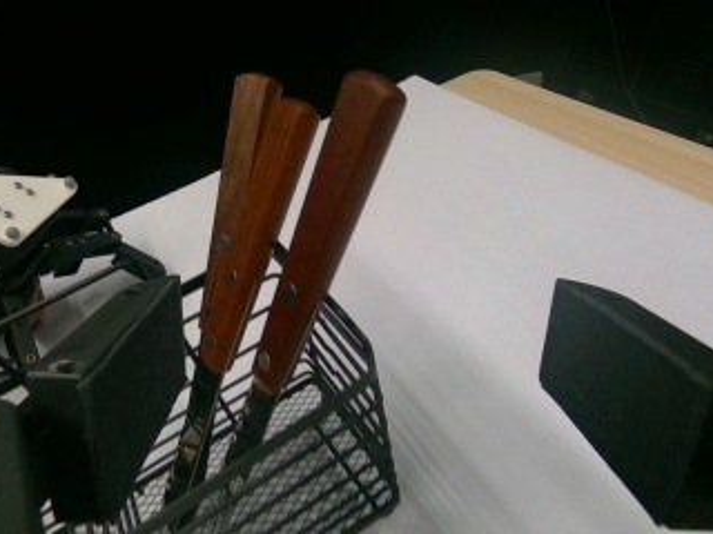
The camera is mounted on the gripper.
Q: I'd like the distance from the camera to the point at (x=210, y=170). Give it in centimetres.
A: 108.9 cm
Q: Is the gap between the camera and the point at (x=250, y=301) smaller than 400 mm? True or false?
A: True
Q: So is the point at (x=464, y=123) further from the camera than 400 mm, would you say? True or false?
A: True
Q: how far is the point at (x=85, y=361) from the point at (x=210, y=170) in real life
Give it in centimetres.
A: 109.6 cm
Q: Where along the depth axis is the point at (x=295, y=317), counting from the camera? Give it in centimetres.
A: 13.7 cm
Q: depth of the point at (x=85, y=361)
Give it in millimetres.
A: 62 mm
